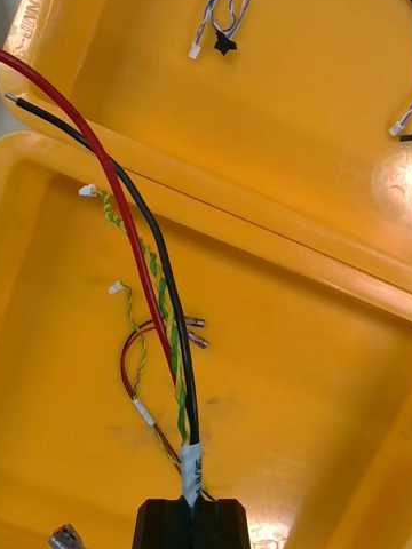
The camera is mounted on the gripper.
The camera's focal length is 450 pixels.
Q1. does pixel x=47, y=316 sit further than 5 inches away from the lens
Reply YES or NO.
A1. YES.

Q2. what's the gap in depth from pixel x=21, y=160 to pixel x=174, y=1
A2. ~2.0 inches.

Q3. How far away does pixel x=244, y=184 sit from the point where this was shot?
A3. ~12.1 inches.

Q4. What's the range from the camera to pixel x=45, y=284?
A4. ~12.2 inches.

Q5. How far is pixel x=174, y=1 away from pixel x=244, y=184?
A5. ~4.7 inches.

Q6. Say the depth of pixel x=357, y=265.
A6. ~10.0 inches.

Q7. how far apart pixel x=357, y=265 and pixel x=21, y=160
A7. ~7.5 inches.

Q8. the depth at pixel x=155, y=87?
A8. ~11.5 inches.

